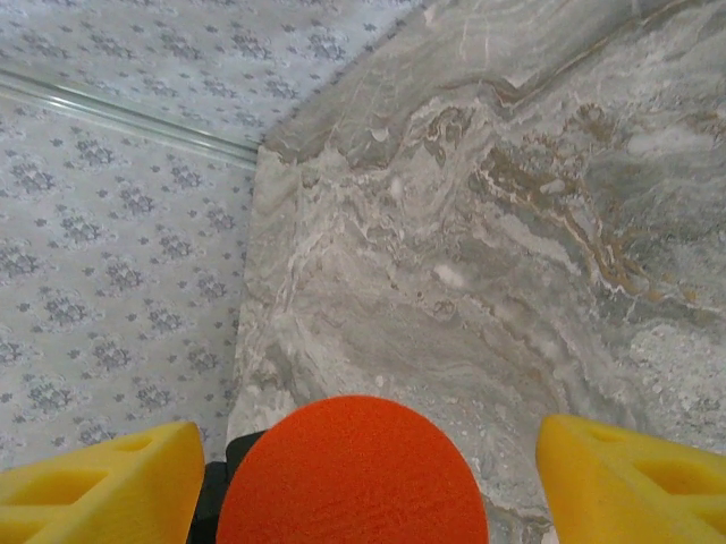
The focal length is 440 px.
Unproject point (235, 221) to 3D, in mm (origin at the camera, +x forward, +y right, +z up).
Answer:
(757, -221, 87)

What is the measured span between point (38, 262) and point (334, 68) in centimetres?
47.1

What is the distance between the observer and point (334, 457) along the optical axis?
0.089 m

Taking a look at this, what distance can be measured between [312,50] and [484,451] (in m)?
0.450

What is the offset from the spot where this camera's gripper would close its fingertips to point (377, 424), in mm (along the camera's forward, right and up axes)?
(-1, 2, 4)

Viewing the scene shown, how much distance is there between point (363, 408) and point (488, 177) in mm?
257

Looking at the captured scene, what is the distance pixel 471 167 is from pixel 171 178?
54.2 cm

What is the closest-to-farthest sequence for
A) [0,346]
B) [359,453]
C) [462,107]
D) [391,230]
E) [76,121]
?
1. [359,453]
2. [462,107]
3. [391,230]
4. [0,346]
5. [76,121]

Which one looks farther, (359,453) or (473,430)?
(473,430)

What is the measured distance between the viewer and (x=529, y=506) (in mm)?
253

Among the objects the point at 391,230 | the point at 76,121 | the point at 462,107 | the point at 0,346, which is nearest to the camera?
the point at 462,107

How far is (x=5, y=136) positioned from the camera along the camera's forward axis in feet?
1.915

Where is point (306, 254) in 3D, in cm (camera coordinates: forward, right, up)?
(52.7, -6.8, 2.2)

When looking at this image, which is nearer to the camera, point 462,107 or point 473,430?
point 473,430

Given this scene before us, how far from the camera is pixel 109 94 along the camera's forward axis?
63.0cm

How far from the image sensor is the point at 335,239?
47.9 cm

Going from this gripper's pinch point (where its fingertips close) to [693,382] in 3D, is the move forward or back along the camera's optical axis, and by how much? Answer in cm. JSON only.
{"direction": "forward", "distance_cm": 10.5}

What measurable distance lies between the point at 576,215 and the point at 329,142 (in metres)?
0.337

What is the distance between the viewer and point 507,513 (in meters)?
0.264

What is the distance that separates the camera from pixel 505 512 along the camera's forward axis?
0.868 feet

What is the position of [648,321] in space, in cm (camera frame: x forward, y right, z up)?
(21.7, 14.0, -2.4)

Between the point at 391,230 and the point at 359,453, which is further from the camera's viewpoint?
the point at 391,230

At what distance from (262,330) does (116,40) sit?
0.393 metres

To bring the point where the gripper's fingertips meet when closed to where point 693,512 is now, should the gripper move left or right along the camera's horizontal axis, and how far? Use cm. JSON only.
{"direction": "right", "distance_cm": 4.1}

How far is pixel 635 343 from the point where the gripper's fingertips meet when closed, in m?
0.185

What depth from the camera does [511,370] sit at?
27.7cm

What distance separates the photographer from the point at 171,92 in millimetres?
617
